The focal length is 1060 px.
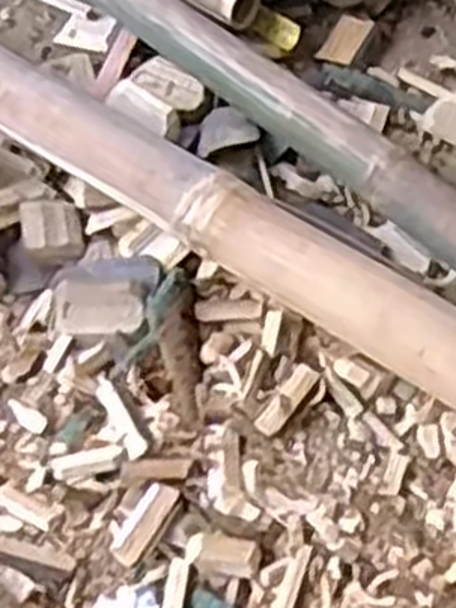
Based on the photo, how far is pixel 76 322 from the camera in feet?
2.325

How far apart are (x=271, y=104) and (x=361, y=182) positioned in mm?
92

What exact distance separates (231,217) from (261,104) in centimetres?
11.5

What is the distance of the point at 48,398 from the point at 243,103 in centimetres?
24.7

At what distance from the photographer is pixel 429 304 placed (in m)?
0.624

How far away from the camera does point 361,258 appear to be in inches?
26.48

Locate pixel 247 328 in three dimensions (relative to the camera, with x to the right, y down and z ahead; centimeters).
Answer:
(1.3, 1.5, 69.8)

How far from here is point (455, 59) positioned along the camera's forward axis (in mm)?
812

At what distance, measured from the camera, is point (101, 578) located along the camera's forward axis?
0.617 m

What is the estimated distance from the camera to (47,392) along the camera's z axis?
69.5cm

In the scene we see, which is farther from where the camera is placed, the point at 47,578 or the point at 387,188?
the point at 387,188

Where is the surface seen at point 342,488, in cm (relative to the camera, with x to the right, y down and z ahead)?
(6.8, 10.8, 63.9)

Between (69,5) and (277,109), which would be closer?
(277,109)

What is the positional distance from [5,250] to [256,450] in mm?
235

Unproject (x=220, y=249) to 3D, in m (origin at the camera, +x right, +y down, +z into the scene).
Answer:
(-0.005, -0.036, 0.686)

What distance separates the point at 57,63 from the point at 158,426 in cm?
33.9

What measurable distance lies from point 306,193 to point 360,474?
212 mm

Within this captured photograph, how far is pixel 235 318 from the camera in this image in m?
0.702

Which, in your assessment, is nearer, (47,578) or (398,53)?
(47,578)

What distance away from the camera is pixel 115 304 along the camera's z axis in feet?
2.323

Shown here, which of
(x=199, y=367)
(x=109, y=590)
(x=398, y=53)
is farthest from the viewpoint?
(x=398, y=53)

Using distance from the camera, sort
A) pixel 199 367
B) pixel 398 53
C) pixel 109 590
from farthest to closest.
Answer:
1. pixel 398 53
2. pixel 199 367
3. pixel 109 590

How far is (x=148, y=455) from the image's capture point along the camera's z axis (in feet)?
2.146
